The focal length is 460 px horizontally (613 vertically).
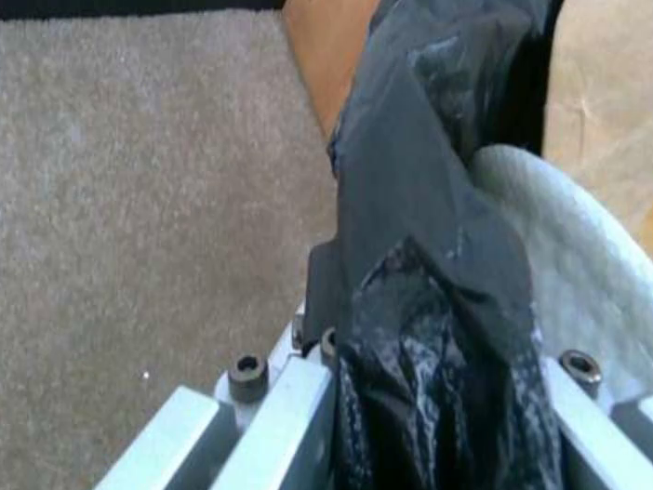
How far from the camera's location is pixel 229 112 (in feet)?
1.75

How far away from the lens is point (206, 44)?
0.54m

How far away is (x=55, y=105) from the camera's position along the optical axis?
1.430 ft

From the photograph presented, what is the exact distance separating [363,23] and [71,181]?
325 mm

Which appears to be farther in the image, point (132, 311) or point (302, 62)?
point (302, 62)

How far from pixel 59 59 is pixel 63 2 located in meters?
0.04

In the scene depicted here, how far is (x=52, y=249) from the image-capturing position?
40.1 cm

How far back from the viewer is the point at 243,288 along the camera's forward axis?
48.0 centimetres

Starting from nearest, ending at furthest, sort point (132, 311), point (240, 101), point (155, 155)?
point (132, 311) < point (155, 155) < point (240, 101)

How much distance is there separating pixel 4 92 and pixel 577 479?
0.50m

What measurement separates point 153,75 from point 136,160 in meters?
0.08

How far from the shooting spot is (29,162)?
0.41 metres

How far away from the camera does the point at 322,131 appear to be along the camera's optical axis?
1.955 ft

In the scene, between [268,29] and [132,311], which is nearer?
[132,311]

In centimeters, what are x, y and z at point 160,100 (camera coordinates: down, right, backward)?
(-11.7, -17.9, -49.2)

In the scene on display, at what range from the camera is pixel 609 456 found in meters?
0.07

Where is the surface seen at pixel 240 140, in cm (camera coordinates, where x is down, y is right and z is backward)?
(-9.2, -10.0, -53.1)

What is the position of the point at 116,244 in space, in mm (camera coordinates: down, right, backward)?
(-1, -197, -429)

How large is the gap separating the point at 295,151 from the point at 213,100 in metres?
0.11

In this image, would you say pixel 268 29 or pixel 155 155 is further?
pixel 268 29

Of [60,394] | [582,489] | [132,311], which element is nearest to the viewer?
[582,489]

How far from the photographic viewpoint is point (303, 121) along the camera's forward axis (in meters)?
0.59

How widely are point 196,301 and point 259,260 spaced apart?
0.255 ft
